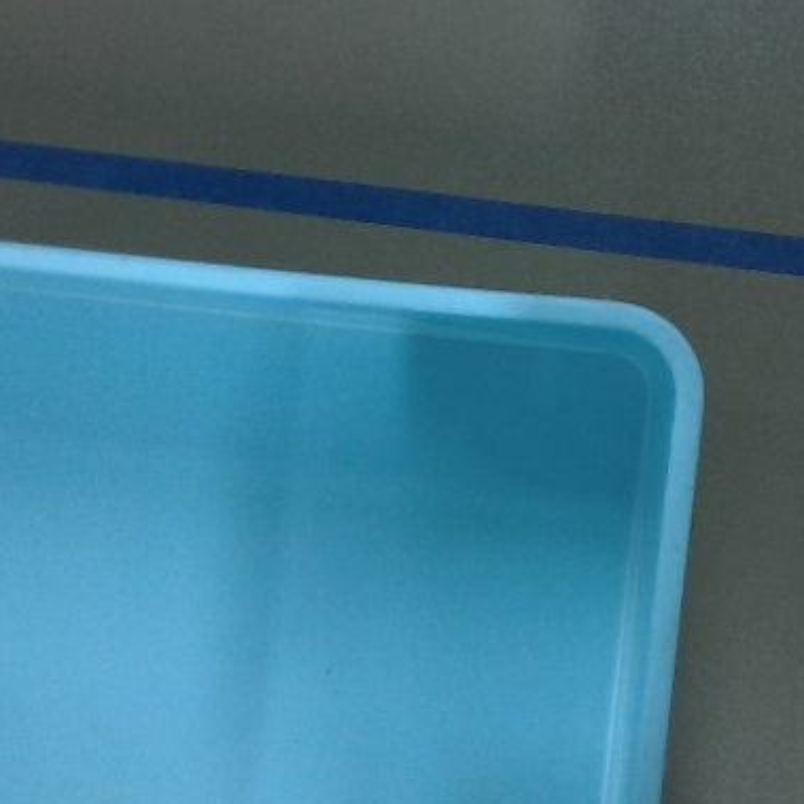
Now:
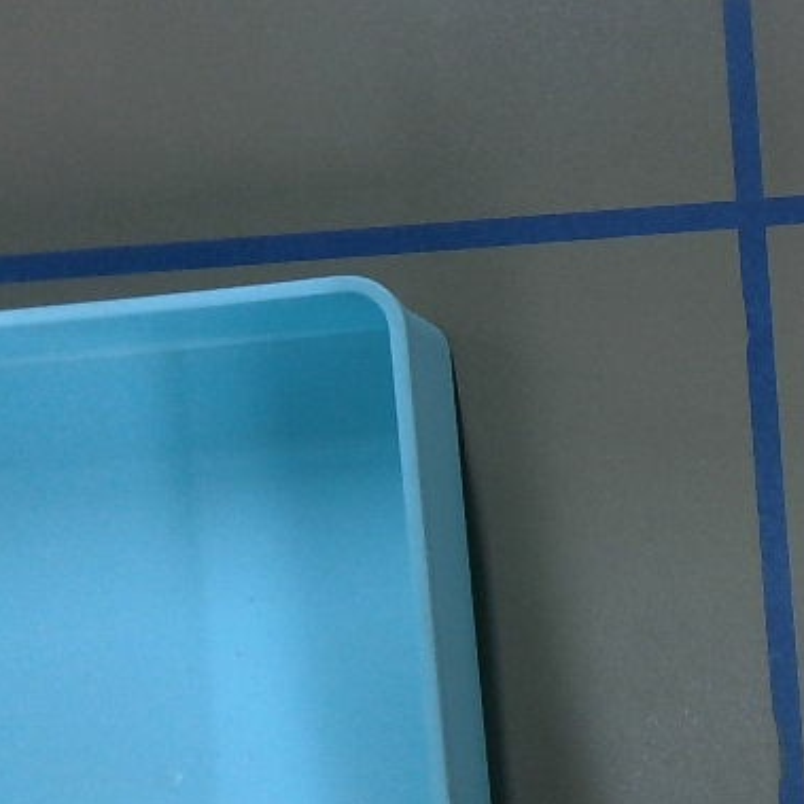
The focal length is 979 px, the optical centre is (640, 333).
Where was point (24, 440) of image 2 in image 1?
[76, 398]
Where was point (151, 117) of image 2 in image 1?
[323, 8]
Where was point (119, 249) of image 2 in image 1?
[248, 173]
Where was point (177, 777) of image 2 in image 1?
out of view
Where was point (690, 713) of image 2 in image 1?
out of view
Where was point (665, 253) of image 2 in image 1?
out of view
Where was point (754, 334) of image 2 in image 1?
out of view
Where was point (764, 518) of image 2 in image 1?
out of view
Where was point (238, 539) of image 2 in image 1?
[326, 587]
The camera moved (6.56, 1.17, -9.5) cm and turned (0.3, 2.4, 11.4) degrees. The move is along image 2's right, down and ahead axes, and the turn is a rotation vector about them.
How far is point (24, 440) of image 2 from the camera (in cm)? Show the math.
Same point in image 1: (76, 398)
Lens distortion: small
With the camera's turn undone = (76, 398) rotated by (-0.3, -2.4, -11.4) degrees = (45, 522)
Disparity in y = 522 - 440 = 82 px
Pixels from centre = 522 - 333 = 189 px
Depth = (focal length * move down - pixels from centre * move ahead) / disparity = (979 * 1.17 - 189 * (-9.5)) / 82 = (1145.43 - (-1795.5)) / 82 = 2940.93 / 82 = 35.9 cm
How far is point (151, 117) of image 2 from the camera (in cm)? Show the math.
Same point in image 1: (323, 8)
Lens distortion: small
With the camera's turn undone = (323, 8) rotated by (-0.3, -2.4, -11.4) degrees = (219, 83)
Disparity in x = 219 - 151 = 68 px
Pixels from centre = 219 - 640 = -421 px
Depth = (focal length * move right - pixels from centre * move ahead) / disparity = (979 * 6.56 - (-421) * (-9.5)) / 68 = (6422.24 - 3999.5) / 68 = 2422.74 / 68 = 35.6 cm
